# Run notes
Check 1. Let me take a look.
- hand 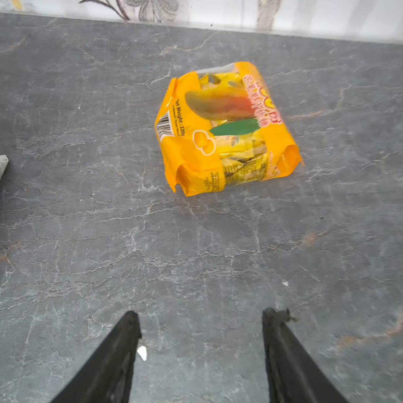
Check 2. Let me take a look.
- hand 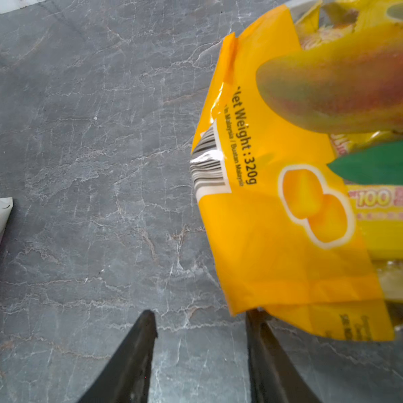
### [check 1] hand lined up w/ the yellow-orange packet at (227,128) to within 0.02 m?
no

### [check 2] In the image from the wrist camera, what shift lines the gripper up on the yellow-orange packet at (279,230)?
0.034 m right and 0.034 m up, then it's aligned.

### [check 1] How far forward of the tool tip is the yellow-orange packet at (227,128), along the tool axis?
0.199 m along the approach axis.

